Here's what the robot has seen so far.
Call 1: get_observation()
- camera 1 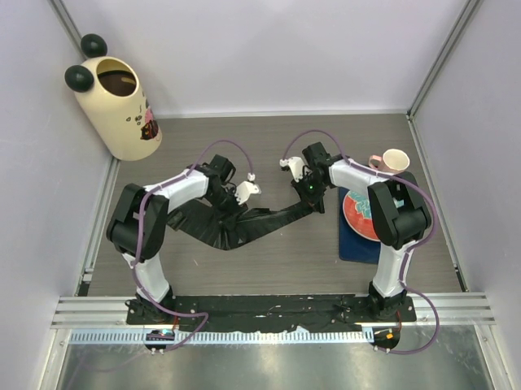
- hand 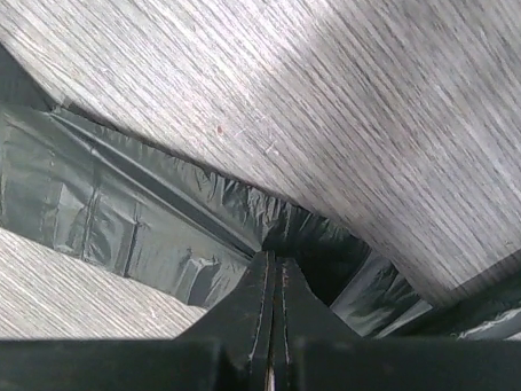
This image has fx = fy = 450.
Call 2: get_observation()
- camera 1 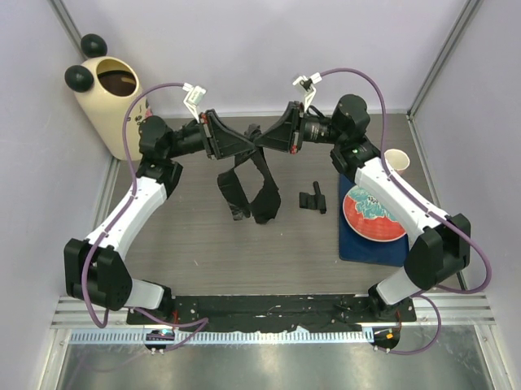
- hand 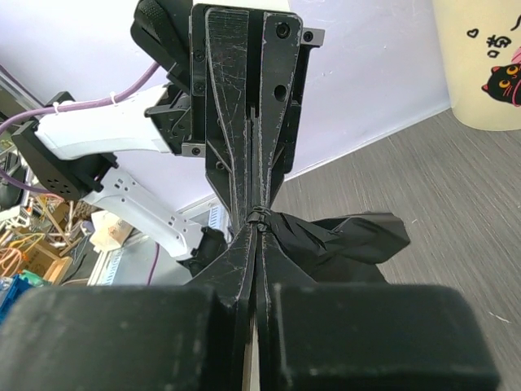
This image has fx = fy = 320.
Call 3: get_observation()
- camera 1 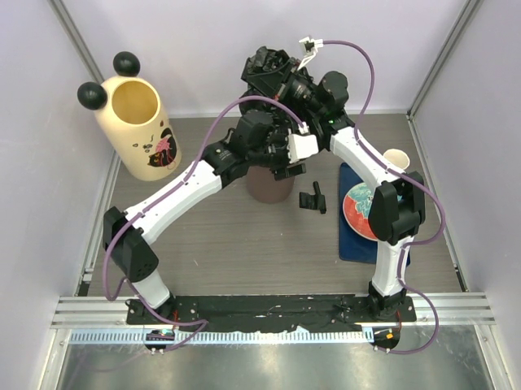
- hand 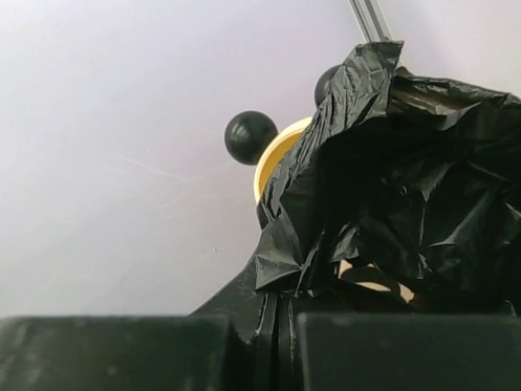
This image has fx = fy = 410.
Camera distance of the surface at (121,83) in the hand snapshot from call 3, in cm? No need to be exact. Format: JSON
{"estimate_cm": 64}
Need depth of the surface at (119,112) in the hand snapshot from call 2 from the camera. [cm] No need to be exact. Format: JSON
{"estimate_cm": 34}
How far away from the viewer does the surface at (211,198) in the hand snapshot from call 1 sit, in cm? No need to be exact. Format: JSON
{"estimate_cm": 14}
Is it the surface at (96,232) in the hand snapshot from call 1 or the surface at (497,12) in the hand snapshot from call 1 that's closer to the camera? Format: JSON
{"estimate": "surface at (497,12) in the hand snapshot from call 1"}
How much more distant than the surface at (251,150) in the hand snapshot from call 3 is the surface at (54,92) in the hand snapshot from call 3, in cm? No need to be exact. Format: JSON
{"estimate_cm": 8}
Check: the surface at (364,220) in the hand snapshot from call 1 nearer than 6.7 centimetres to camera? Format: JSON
{"estimate": false}
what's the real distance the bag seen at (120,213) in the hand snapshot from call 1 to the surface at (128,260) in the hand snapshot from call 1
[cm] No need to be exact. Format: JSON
{"estimate_cm": 2}
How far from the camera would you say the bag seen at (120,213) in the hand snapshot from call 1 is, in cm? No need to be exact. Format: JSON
{"estimate_cm": 15}
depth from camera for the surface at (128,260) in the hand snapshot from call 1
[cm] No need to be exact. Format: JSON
{"estimate_cm": 16}
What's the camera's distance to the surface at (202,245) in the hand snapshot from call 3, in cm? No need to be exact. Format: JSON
{"estimate_cm": 76}
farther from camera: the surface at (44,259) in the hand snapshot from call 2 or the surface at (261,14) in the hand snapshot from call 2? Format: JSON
{"estimate": "surface at (44,259) in the hand snapshot from call 2"}
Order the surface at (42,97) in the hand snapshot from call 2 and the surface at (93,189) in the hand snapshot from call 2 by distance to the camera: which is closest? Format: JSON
{"estimate": "surface at (93,189) in the hand snapshot from call 2"}
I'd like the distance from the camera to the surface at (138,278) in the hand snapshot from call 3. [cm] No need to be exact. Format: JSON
{"estimate_cm": 76}
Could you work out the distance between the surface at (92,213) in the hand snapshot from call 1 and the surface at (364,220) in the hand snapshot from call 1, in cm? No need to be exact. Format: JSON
{"estimate_cm": 9}
